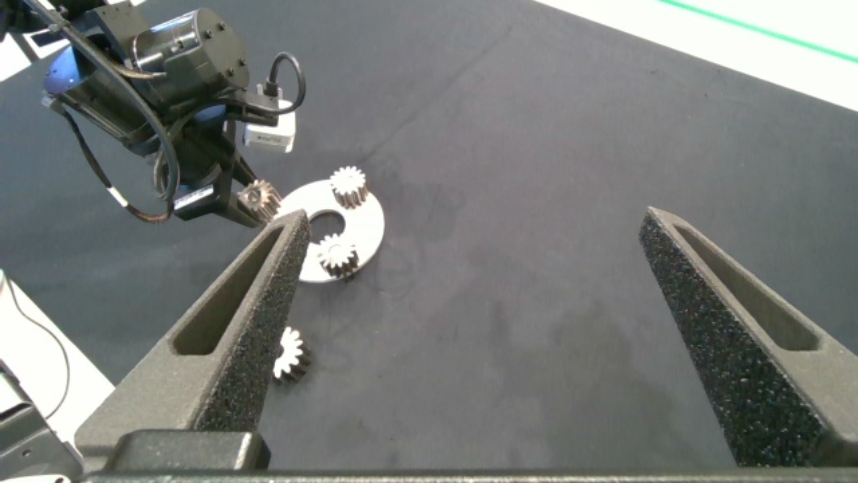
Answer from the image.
depth from camera for the small gear at (350, 188)
(1) 78.0 cm
(2) 21.2 cm
(3) 32.7 cm
(4) 50.5 cm
(4)

I'm curious how wide the smaller gear at (338, 254) is.
(1) 4.0 cm
(2) 7.0 cm
(1)

What's the small gear at (350, 188)'s width?
(1) 0.6 cm
(2) 1.2 cm
(3) 3.9 cm
(4) 2.1 cm
(3)

How far does the smaller gear at (338, 254) lie from the point of view of this shot?
(1) 23.2 cm
(2) 45.6 cm
(2)

